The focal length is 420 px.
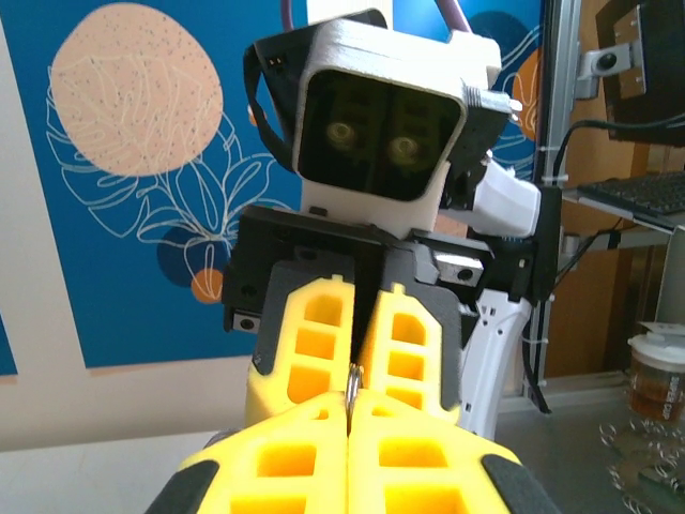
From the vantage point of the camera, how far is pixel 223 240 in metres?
0.675

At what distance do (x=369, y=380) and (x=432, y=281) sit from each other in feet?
0.145

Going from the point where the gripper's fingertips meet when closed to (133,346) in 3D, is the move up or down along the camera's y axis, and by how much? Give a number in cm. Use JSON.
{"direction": "down", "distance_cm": 11.8}

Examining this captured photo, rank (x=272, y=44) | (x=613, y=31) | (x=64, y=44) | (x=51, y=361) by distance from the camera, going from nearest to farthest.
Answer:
1. (x=272, y=44)
2. (x=64, y=44)
3. (x=613, y=31)
4. (x=51, y=361)

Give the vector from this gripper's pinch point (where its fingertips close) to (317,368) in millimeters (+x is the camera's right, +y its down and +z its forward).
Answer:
(-8, -6, 15)

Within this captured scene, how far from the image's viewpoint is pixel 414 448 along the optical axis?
72 millimetres

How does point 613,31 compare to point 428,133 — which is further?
point 613,31

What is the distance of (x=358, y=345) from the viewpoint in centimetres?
15.9

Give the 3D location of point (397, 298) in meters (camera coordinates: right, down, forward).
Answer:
(0.017, 0.013, 0.130)

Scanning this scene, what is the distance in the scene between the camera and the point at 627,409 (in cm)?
72.3

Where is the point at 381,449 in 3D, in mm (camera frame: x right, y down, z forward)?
(6, 32, 71)

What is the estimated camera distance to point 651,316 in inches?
39.88

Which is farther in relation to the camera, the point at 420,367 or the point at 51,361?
the point at 51,361

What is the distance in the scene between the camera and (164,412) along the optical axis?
749 mm

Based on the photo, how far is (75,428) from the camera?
2.438 ft

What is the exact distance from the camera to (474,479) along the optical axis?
59 millimetres

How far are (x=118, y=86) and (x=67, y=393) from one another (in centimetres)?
52.3

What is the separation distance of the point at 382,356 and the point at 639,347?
762 millimetres

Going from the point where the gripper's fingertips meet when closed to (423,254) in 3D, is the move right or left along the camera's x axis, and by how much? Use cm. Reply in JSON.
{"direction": "right", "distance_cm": 2.7}

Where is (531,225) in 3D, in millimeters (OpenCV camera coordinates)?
(188, -31, 419)

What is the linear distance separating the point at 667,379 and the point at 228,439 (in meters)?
0.822

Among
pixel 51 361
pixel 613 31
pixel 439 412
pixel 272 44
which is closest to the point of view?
pixel 439 412

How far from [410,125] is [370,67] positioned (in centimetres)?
2.0

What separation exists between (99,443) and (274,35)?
2.561 ft

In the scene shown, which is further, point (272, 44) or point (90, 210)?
point (90, 210)

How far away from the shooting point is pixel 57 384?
720mm

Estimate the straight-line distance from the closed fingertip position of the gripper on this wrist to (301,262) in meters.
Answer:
0.055
